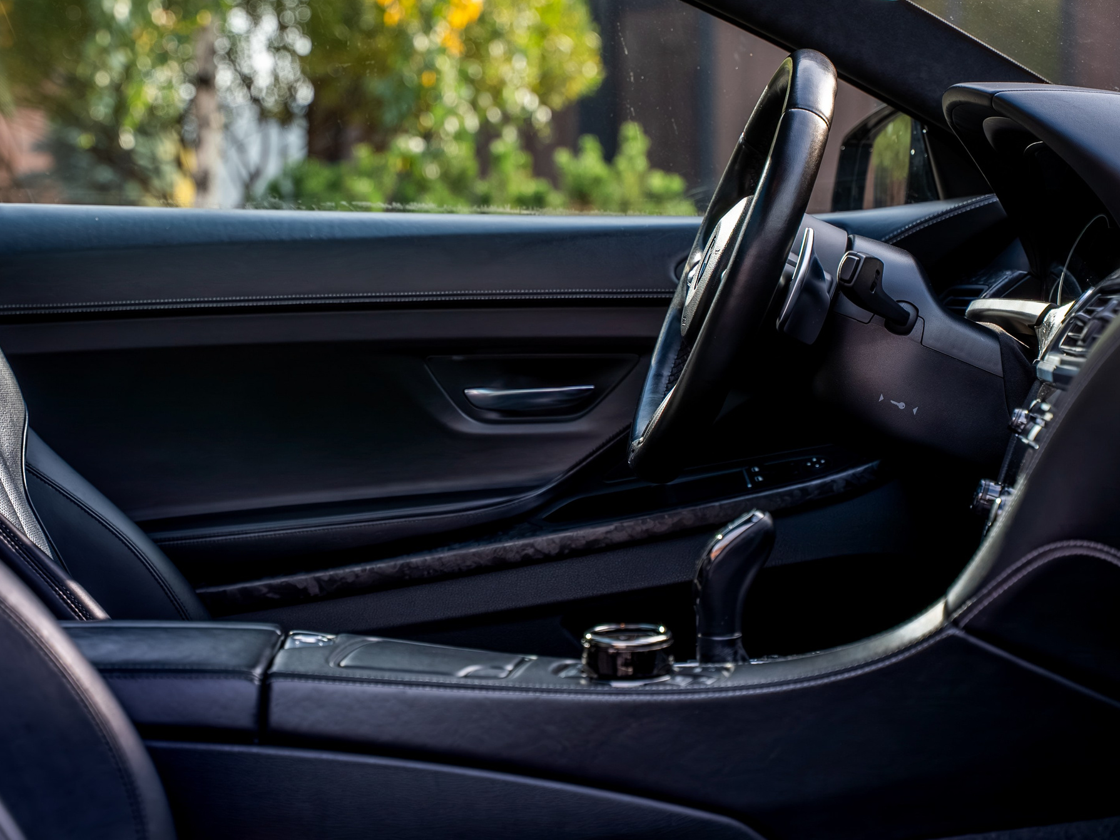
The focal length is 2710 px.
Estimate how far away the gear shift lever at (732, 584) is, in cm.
188.3
